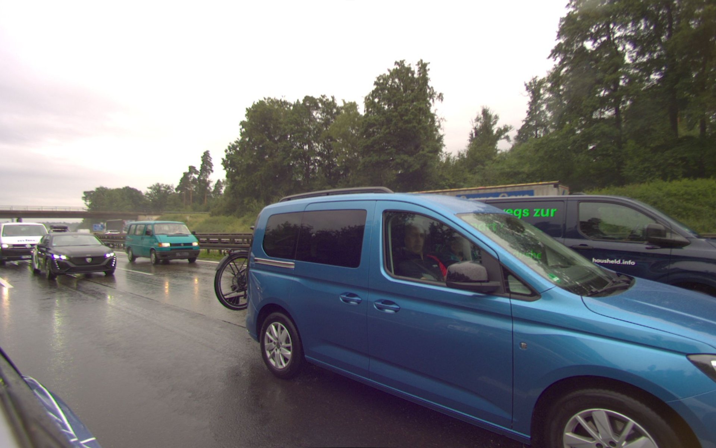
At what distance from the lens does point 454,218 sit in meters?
2.54

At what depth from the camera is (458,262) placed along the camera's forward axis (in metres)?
3.78

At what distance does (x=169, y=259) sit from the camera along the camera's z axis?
1644cm

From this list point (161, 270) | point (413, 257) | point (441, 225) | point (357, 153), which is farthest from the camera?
point (357, 153)

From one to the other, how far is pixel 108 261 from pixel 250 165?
62498mm

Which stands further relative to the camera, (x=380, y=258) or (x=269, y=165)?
(x=269, y=165)

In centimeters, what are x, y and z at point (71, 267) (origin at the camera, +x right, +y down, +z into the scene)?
(-875, 134, 1160)

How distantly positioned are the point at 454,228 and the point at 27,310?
27.1ft

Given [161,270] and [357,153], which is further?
[357,153]

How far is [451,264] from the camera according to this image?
3.89 m

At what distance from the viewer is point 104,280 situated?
1177 centimetres

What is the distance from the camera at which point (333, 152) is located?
197 feet

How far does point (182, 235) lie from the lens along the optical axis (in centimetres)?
1748

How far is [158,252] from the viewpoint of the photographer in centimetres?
1600

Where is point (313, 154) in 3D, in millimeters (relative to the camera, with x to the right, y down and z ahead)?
(-7238, -12225, 68926)

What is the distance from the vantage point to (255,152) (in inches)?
2998

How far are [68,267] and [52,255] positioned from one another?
0.62 metres

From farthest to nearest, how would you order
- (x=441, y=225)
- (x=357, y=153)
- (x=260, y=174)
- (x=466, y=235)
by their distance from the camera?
(x=260, y=174)
(x=357, y=153)
(x=441, y=225)
(x=466, y=235)

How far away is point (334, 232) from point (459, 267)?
1473 mm

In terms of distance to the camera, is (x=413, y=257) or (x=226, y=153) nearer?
(x=413, y=257)

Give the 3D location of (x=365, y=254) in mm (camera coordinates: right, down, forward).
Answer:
(114, 264, 3234)

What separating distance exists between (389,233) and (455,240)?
0.83 meters

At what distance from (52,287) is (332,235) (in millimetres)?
10651
